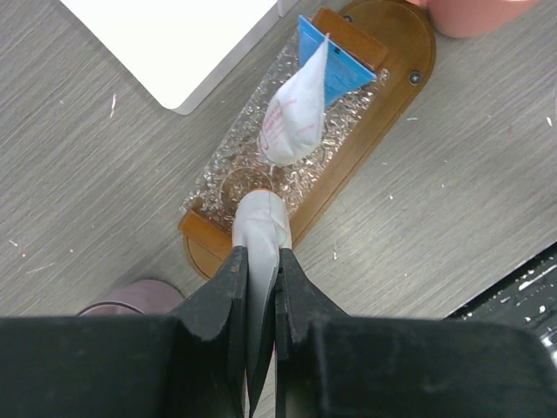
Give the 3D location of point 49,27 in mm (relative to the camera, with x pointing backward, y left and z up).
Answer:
(-373, 234, 186)

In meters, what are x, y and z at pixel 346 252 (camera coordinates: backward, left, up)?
(-0.377, -0.068, -0.044)

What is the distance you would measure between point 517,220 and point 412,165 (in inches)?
4.44

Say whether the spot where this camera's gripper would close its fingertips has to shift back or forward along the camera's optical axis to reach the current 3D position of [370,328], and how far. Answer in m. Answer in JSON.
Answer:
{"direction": "back", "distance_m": 0.115}

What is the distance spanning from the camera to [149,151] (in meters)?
0.379

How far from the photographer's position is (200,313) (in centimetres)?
8.1

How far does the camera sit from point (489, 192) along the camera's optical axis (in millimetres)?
364

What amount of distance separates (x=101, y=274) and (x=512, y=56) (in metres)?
0.458

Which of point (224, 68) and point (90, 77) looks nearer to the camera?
point (224, 68)

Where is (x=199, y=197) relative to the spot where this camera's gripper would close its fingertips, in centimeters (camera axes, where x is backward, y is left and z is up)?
(-13.6, 5.2, 2.8)

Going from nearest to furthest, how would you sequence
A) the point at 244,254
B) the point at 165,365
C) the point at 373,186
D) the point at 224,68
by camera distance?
the point at 165,365 < the point at 244,254 < the point at 224,68 < the point at 373,186

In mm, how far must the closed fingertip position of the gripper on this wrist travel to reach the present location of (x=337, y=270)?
243

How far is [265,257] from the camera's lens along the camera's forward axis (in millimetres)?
126

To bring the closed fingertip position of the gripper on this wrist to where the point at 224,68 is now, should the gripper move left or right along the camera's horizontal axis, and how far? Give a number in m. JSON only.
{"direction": "left", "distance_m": 0.043}

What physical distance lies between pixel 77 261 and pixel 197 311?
14.53 inches

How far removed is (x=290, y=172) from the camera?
28.2cm

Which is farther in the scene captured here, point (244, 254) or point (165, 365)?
point (244, 254)

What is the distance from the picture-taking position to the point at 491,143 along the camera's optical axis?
36.0cm

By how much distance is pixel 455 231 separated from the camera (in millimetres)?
369

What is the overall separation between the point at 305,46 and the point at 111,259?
0.997 feet

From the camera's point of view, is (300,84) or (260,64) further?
(260,64)

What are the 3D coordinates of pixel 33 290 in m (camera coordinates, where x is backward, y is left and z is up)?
(-0.398, 0.268, -0.089)

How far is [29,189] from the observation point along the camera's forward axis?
38.9 centimetres

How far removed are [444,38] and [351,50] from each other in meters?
0.150

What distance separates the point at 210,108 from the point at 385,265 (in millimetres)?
233

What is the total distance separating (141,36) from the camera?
338 mm

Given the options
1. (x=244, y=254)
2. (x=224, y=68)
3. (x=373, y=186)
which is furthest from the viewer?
(x=373, y=186)
